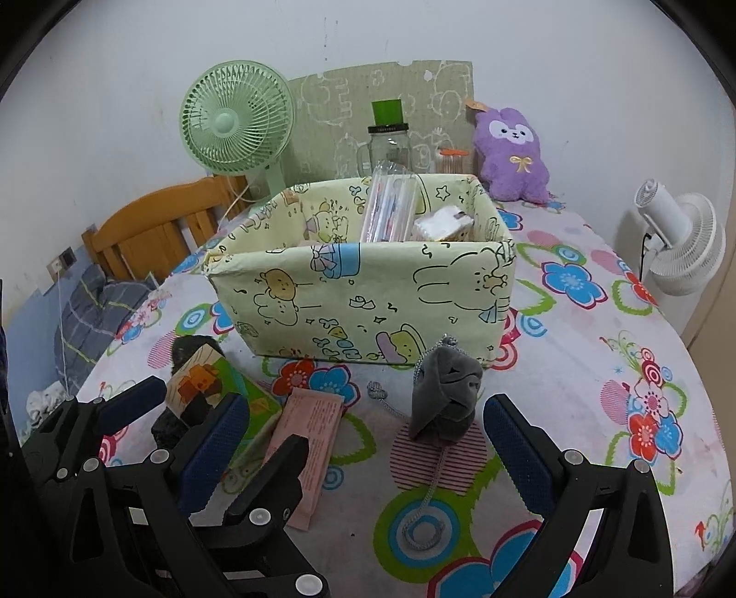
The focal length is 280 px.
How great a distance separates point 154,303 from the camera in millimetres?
331

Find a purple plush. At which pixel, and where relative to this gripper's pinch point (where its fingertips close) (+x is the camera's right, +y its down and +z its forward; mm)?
(511, 152), offset (258, -326, 265)

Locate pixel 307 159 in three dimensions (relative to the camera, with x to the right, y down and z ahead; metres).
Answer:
(-0.135, -0.362, 0.579)

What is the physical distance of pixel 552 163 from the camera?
47.7 centimetres

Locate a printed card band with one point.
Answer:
(193,387)

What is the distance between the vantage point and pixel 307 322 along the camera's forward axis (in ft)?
0.597

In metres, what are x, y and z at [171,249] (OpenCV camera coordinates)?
(-0.641, -0.217, 0.758)

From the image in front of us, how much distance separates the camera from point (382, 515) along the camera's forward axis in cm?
12.5

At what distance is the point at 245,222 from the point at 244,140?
0.268 meters

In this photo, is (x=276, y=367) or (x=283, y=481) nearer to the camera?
(x=283, y=481)

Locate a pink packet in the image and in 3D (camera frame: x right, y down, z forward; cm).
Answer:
(319, 425), at (-2.8, 6.9, 16.5)

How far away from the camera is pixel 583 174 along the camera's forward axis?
468mm

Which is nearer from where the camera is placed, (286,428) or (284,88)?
(286,428)

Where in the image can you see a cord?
(438,469)

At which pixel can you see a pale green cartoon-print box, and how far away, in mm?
(368, 295), 161 mm

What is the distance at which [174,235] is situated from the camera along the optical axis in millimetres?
724

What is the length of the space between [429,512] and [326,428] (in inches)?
3.15

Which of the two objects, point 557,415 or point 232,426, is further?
point 557,415

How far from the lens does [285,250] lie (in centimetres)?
15.0

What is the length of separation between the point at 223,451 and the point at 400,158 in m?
0.481

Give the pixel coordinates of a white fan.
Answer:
(681, 239)

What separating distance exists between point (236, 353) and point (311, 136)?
534 millimetres

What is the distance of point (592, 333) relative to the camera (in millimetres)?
190
